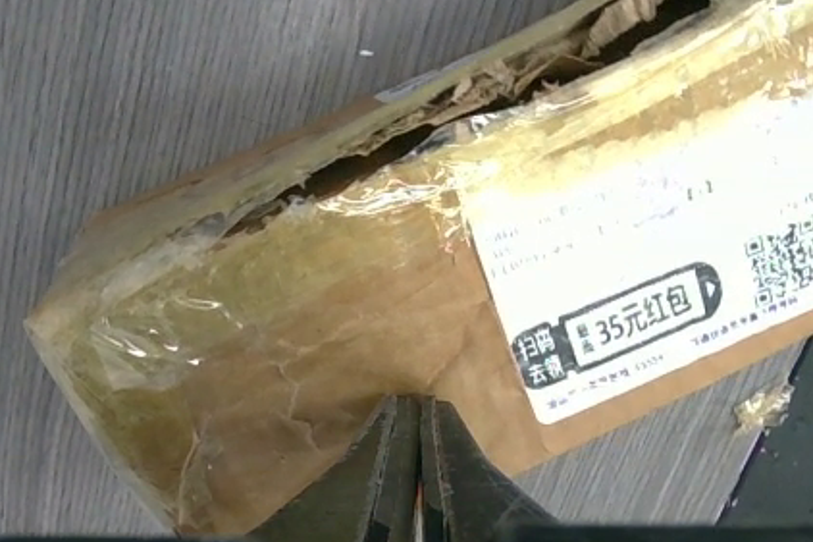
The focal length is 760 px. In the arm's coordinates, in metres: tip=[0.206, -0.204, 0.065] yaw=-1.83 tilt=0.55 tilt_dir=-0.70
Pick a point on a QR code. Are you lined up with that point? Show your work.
QR code: at (785, 259)
Going straight down, the gripper lands at: (355, 300)
Offset right in the picture ~ 0.076 m
Offset up in the picture ~ 0.028 m
Picture right, in the arm's axes = (cos(yaw), sin(yaw)) = (cos(-1.83), sin(-1.83)) = (-0.256, -0.967)
Picture up, in the arm's axes = (-sin(yaw), cos(yaw)) = (0.967, -0.256)
Move = offset right * picture right + offset up * picture up = 0.076 * (-0.256, -0.967) + 0.028 * (0.967, -0.256) = (0.008, -0.081) m
Target = tip + move = (0.206, -0.204) + (0.008, -0.081) = (0.214, -0.285) m
Length of the move = sqrt(0.008**2 + (-0.081)**2) = 0.081 m
Lined up (within 0.02 m)? 0.081 >= 0.02, so no
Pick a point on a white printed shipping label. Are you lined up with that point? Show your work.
White printed shipping label: at (700, 243)
Going straight down, the gripper lands at: (355, 300)
Offset right in the picture ~ 0.057 m
Offset up in the picture ~ 0.032 m
Picture right, in the arm's axes = (cos(yaw), sin(yaw)) = (cos(-1.83), sin(-1.83)) = (-0.256, -0.967)
Picture up, in the arm's axes = (-sin(yaw), cos(yaw)) = (0.967, -0.256)
Move = offset right * picture right + offset up * picture up = 0.057 * (-0.256, -0.967) + 0.032 * (0.967, -0.256) = (0.016, -0.063) m
Target = tip + move = (0.206, -0.204) + (0.016, -0.063) = (0.222, -0.267) m
Length of the move = sqrt(0.016**2 + (-0.063)**2) = 0.065 m
Lined up (within 0.02 m)? 0.065 >= 0.02, so no
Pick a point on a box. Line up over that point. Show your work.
Box: at (785, 122)
Going straight down, the gripper lands at: (355, 300)
Offset right in the picture ~ 0.070 m
Offset up in the picture ~ 0.055 m
Picture right, in the arm's axes = (cos(yaw), sin(yaw)) = (cos(-1.83), sin(-1.83)) = (-0.256, -0.967)
Picture up, in the arm's axes = (-sin(yaw), cos(yaw)) = (0.967, -0.256)
Move = offset right * picture right + offset up * picture up = 0.070 * (-0.256, -0.967) + 0.055 * (0.967, -0.256) = (0.035, -0.082) m
Target = tip + move = (0.206, -0.204) + (0.035, -0.082) = (0.241, -0.286) m
Length of the move = sqrt(0.035**2 + (-0.082)**2) = 0.089 m
Lined up before the move (within 0.02 m)? 0.089 >= 0.02, so no
